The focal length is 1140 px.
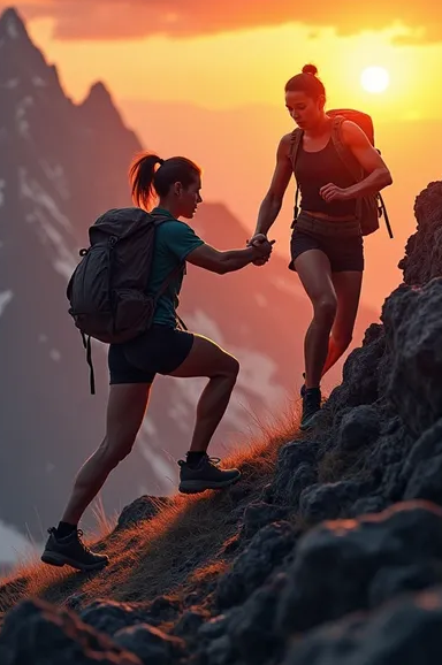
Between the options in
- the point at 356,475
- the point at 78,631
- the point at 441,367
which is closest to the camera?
the point at 78,631

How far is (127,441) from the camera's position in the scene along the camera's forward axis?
33.8ft

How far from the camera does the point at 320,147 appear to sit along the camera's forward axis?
11.0m

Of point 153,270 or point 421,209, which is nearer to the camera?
point 153,270

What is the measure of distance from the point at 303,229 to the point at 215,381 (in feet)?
5.90

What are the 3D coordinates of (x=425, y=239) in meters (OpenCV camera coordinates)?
(2.10, -0.95, 11.71)

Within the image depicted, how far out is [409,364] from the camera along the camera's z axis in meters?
6.68

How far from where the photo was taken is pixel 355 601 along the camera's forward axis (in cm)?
476

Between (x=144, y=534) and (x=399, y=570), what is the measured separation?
24.3 feet

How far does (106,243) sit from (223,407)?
2.00 m

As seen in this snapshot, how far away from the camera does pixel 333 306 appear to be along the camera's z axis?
10.8 m

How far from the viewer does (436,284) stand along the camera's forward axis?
23.3 ft

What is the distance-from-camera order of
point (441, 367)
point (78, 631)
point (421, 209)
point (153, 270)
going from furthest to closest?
point (421, 209) > point (153, 270) > point (441, 367) > point (78, 631)

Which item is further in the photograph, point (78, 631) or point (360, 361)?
point (360, 361)

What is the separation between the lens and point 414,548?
15.2 feet

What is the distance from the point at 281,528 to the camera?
280 inches

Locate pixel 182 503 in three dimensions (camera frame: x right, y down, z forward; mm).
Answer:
(-403, 1786, 12011)

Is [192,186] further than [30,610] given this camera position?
Yes

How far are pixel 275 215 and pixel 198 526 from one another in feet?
10.7

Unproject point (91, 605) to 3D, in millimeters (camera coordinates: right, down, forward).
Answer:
(-757, 1599, 6745)

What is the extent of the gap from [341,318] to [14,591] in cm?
471

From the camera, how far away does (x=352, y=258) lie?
11311 millimetres

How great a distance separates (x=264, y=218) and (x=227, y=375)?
1.94 m
